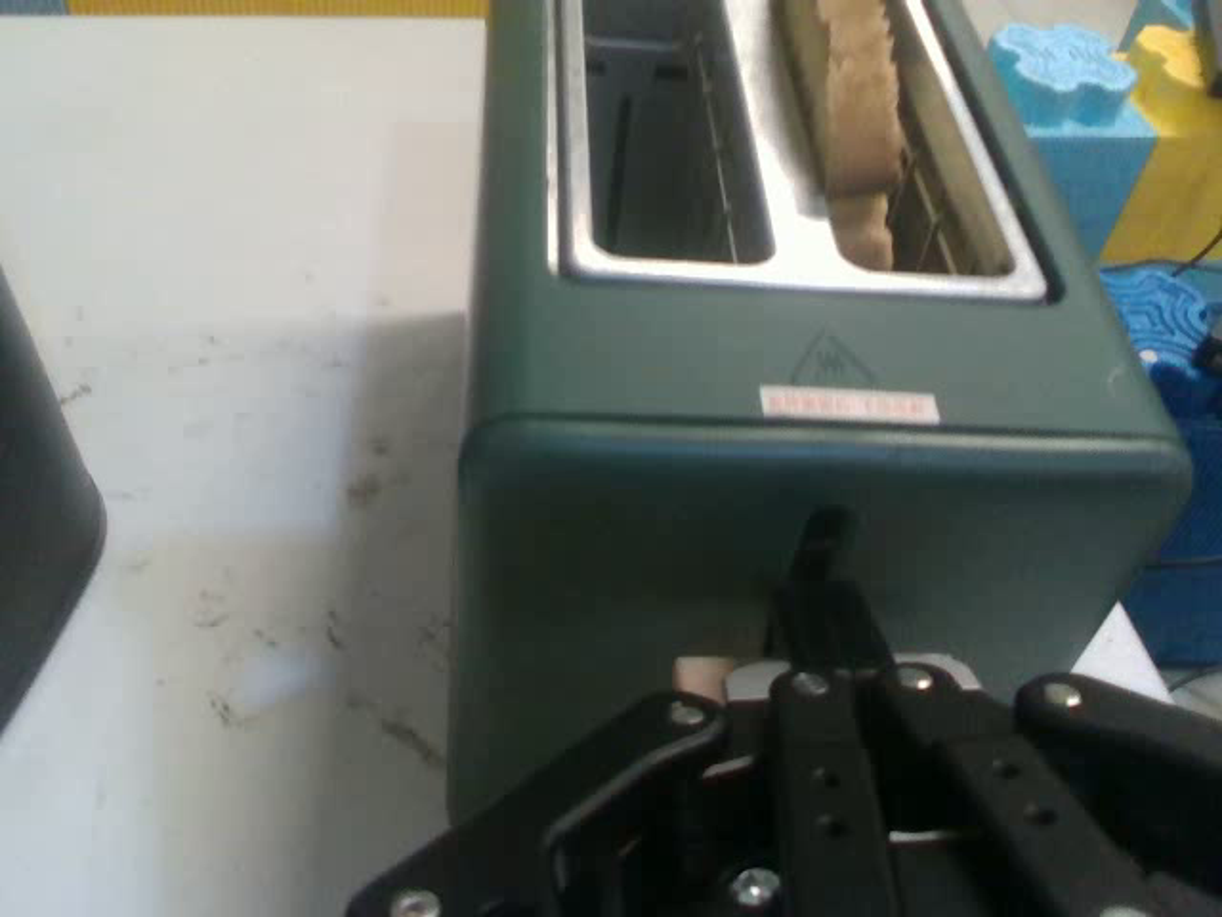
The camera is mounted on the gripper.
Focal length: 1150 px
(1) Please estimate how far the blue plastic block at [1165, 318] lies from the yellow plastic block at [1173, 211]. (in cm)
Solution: 36.7 cm
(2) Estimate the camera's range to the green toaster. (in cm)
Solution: 19.3 cm
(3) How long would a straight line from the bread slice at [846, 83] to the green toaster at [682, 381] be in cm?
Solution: 7.3 cm
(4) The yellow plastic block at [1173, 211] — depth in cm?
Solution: 112.8 cm
